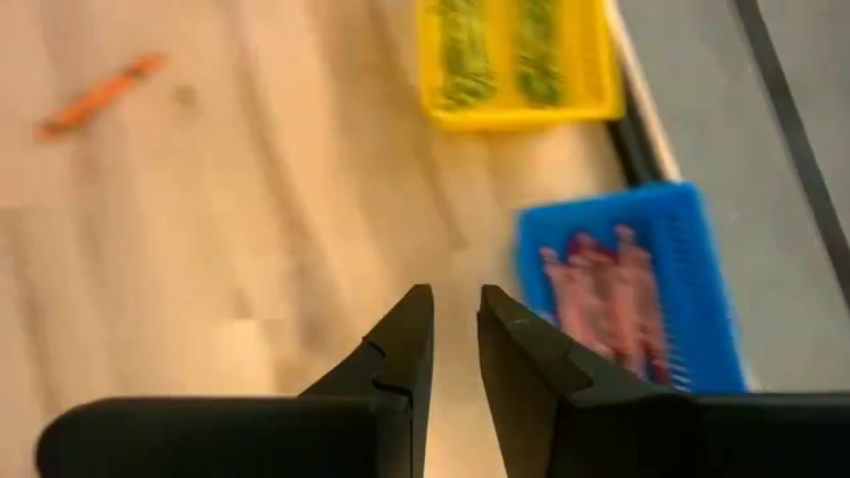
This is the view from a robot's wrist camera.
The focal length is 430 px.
> To reach the blue bin near x=659, y=207 from the image centre, should the gripper move away from or towards the image's right edge?
[A] towards
[B] away from
A
> If the image were mistakenly rotated a full 360 degrees, which side of centre would the blue bin near x=659, y=207 land on, right or left?
[A] left
[B] right
B
